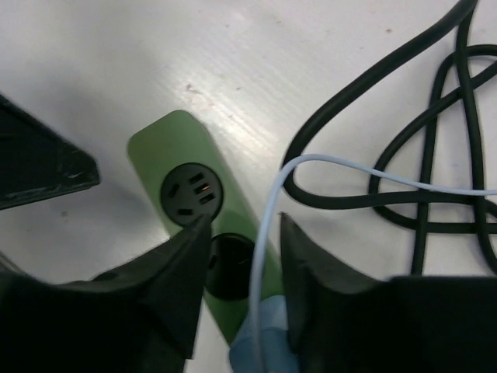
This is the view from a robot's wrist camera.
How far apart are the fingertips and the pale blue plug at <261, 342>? 53 millimeters.
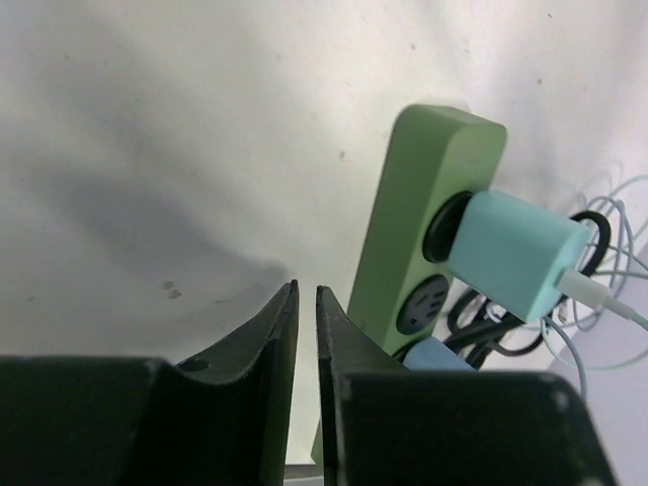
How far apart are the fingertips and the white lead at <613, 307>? 112 millimeters.
